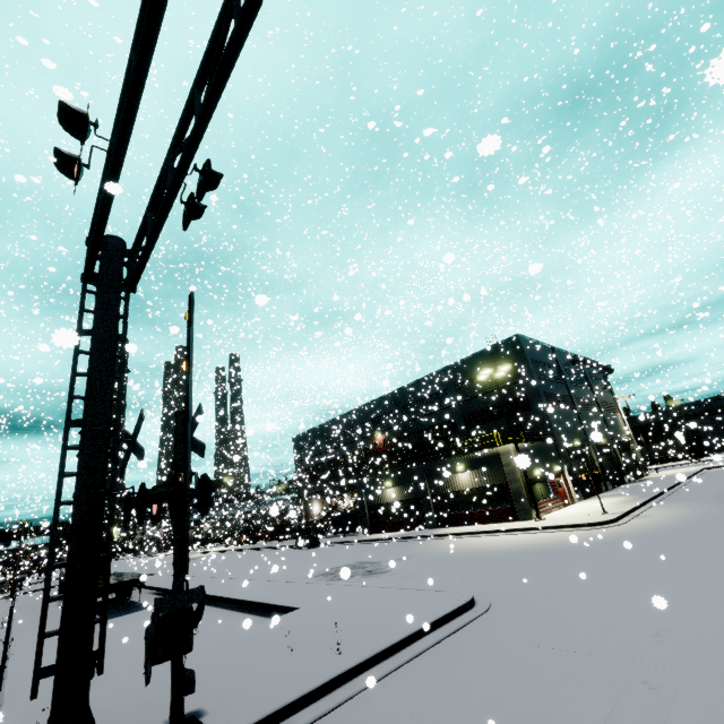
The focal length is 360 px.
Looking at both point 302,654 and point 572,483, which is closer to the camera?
point 302,654

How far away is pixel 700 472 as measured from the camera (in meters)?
38.0

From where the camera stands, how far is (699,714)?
4.50 metres

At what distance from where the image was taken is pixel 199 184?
19.8ft

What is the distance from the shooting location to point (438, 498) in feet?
93.0

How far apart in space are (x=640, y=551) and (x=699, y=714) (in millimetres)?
9734

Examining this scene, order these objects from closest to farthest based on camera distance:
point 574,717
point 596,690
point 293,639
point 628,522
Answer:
point 574,717 → point 596,690 → point 293,639 → point 628,522

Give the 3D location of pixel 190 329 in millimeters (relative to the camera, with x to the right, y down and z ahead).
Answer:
(-3482, -655, 7355)

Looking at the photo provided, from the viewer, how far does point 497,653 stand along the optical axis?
23.1ft

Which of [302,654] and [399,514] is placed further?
[399,514]

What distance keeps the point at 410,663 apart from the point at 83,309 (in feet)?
32.2

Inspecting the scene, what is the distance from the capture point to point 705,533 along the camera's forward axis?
1322 cm

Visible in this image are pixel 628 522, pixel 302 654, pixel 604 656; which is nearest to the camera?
pixel 604 656

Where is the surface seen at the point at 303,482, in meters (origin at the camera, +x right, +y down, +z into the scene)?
(-9.23, 19.10, 57.38)

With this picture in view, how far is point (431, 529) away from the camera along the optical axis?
2803cm

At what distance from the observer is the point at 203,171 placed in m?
6.03

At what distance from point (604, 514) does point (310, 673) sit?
19.4 m

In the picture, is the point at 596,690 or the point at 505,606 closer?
the point at 596,690

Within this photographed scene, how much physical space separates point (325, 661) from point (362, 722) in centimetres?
205

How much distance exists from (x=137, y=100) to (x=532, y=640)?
11192 millimetres

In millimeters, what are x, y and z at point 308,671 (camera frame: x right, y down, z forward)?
(-1054, 6070, 7102)

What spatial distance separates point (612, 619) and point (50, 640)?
20.8m

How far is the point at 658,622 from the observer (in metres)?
7.08
